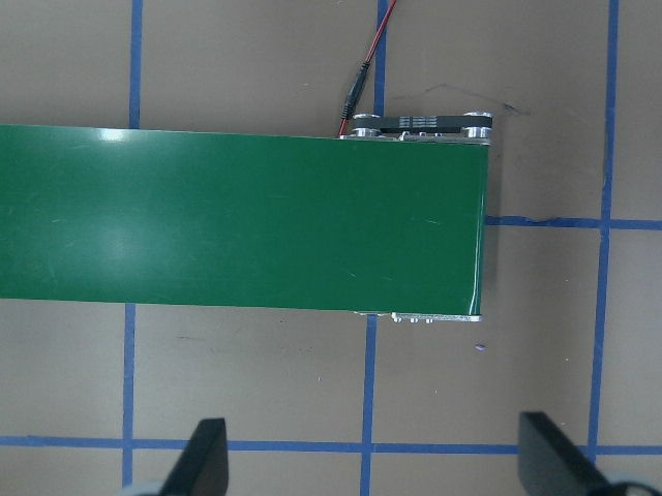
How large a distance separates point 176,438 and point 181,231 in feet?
0.735

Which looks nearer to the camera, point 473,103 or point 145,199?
point 145,199

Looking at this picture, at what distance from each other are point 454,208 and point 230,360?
0.268 meters

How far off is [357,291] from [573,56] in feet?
1.080

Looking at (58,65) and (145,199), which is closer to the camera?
(145,199)

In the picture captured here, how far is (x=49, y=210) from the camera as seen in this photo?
412mm

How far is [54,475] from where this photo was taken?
488 millimetres

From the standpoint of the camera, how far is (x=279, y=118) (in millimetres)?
478

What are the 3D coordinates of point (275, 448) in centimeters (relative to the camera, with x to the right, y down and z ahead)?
(-6.1, 20.8, 49.4)

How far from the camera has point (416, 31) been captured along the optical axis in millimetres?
479

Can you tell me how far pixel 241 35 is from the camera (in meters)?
0.473

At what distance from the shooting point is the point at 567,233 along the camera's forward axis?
493mm

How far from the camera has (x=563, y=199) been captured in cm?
49.1

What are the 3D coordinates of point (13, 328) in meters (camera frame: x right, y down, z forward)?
(-0.323, 0.081, 0.480)

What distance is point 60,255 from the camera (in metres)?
0.414

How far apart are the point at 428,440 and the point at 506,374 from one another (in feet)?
0.348

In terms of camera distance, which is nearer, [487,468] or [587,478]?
[587,478]

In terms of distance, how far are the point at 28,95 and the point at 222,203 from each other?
0.784 ft

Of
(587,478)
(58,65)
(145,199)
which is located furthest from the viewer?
(58,65)

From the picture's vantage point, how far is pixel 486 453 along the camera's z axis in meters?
0.500

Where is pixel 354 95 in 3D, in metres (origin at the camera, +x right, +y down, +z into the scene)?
(0.019, -0.150, 0.473)

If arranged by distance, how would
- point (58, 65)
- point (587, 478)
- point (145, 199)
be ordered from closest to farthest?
point (587, 478) → point (145, 199) → point (58, 65)

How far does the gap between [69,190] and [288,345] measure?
24.7 cm
